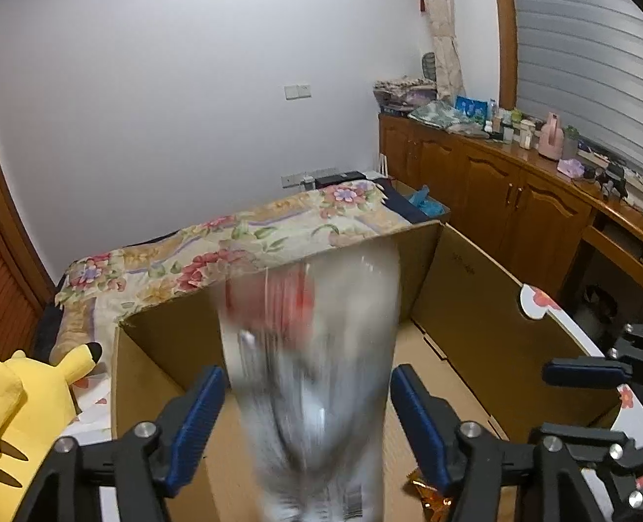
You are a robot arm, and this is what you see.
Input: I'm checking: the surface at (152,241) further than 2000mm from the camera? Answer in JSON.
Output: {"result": false}
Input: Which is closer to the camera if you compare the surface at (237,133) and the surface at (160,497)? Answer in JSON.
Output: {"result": "surface at (160,497)"}
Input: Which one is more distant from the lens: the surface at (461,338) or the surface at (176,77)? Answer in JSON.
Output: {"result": "surface at (176,77)"}
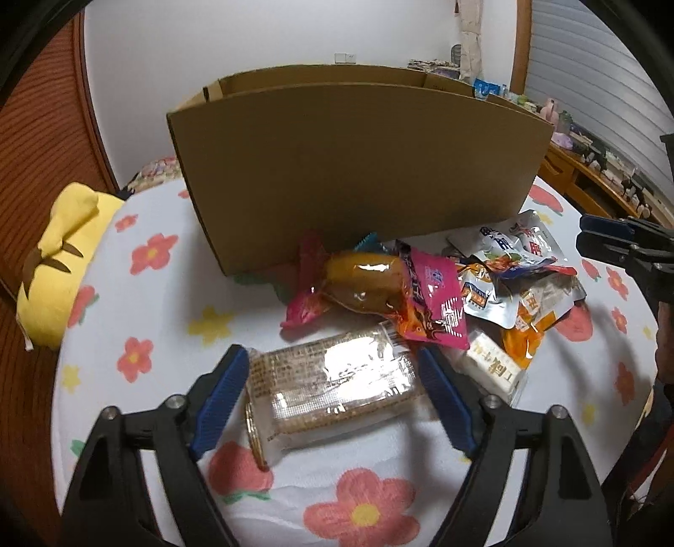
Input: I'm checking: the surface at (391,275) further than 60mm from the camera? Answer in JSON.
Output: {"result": true}
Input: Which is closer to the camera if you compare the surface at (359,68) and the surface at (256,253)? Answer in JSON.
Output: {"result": "surface at (256,253)"}
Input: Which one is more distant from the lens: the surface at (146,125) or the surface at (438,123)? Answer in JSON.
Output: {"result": "surface at (146,125)"}
